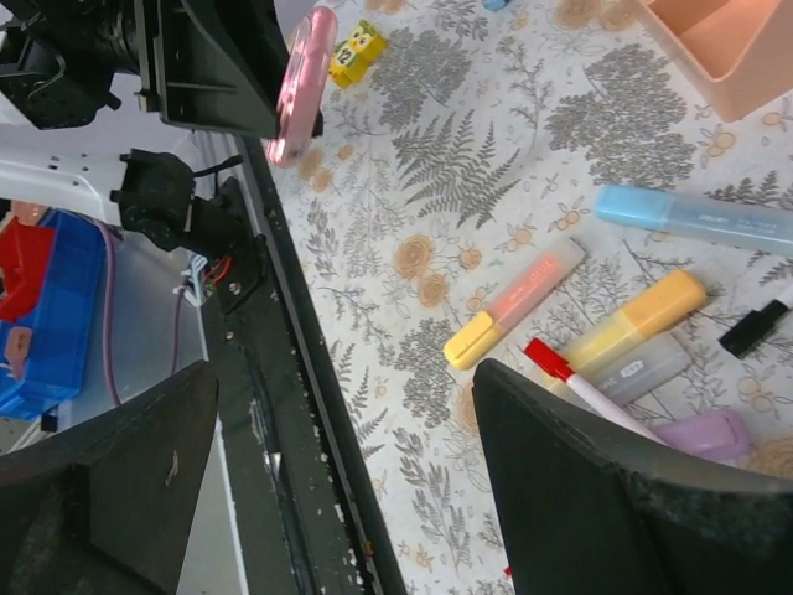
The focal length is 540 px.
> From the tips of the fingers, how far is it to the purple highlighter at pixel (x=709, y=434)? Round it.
0.22 meters from the fingertips.
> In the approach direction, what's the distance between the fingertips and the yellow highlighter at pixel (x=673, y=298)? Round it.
0.11 meters forward.
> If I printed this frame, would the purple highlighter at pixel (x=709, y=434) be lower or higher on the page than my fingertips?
The purple highlighter at pixel (x=709, y=434) is lower in the frame.
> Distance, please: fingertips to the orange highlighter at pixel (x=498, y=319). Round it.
About 0.24 meters.
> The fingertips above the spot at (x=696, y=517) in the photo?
Yes.
